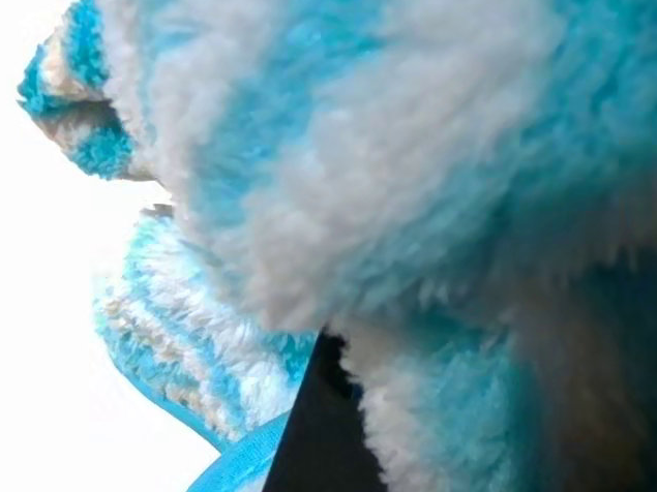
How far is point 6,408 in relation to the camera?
0.291 meters

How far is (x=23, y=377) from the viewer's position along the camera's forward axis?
0.295 m

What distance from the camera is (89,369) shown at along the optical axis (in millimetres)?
291

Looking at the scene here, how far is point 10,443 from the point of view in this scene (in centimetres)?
28.6

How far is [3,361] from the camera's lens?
11.76 inches

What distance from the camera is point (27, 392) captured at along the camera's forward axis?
0.292 meters

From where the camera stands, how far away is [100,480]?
275 mm

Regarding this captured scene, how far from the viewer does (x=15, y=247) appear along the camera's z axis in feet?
1.039

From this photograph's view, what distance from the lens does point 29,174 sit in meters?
0.329
